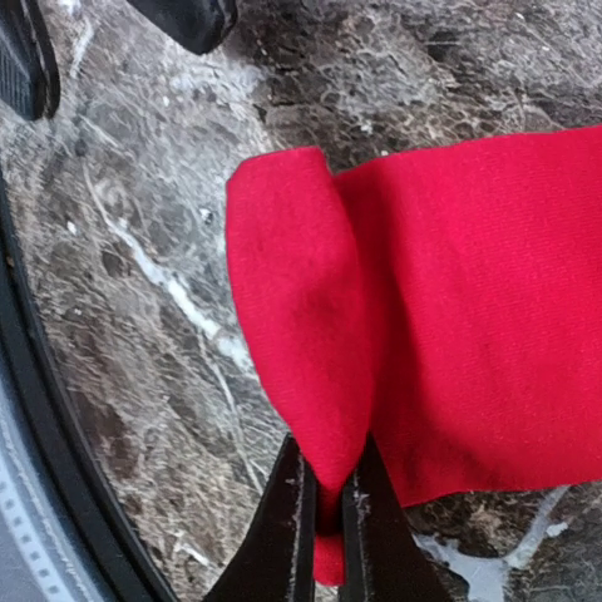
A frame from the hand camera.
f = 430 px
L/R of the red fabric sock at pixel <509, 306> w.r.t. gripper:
Right
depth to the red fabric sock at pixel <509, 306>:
8 centimetres
